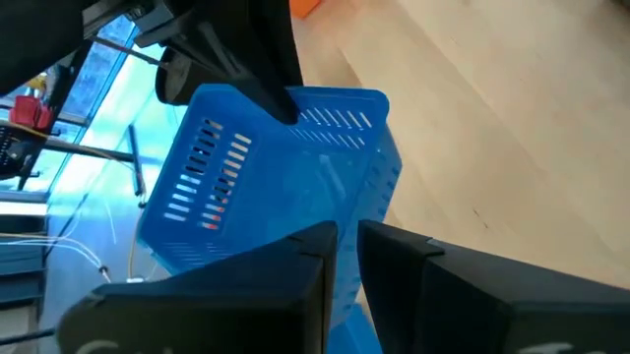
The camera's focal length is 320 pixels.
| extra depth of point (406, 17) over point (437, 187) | 0.064 m |
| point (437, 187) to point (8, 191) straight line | 4.862 m |
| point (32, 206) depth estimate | 3.747 m |
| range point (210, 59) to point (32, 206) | 4.915 m |
